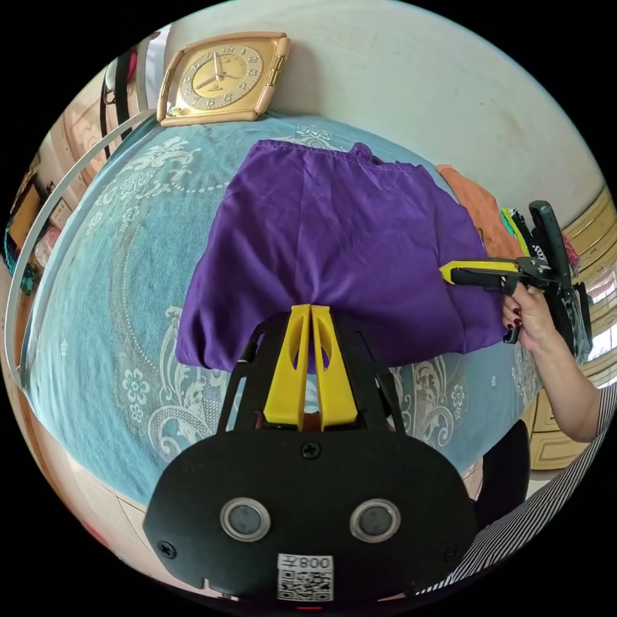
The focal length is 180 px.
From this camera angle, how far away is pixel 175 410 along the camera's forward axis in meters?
0.150

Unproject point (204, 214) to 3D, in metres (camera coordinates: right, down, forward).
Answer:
(-0.168, -0.158, 0.227)

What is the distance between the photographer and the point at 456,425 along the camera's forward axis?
21.3 centimetres

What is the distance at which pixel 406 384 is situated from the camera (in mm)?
211

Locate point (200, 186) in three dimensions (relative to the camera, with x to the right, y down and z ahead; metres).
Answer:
(-0.201, -0.233, 0.241)

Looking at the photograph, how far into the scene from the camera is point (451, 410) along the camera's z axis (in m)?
0.217

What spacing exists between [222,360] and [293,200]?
0.789 feet

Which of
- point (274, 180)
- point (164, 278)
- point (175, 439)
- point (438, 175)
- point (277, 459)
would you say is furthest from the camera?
point (438, 175)

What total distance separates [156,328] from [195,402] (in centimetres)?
9.9

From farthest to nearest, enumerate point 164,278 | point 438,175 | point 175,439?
point 438,175
point 164,278
point 175,439

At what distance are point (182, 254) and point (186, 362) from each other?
14.8 cm

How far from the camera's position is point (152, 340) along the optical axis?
0.537ft

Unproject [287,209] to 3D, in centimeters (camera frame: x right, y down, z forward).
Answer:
(-3.4, -15.4, 23.5)

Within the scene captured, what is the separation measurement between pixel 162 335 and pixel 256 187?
0.249 metres

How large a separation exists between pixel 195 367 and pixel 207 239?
173 mm

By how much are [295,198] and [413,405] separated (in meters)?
0.344

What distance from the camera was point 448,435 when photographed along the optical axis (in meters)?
0.204

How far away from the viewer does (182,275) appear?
0.641 feet

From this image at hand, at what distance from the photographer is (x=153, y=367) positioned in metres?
0.156

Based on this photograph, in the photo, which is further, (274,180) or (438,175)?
(438,175)

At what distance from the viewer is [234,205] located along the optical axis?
0.692 ft

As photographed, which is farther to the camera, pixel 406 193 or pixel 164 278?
pixel 406 193

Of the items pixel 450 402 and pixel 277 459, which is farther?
pixel 450 402
